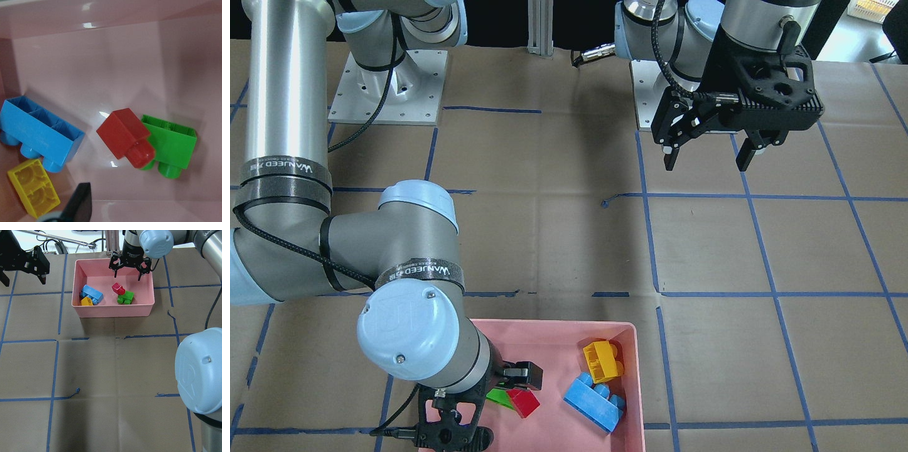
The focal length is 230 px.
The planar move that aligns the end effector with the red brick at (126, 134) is 3 cm to the left and 3 cm up.
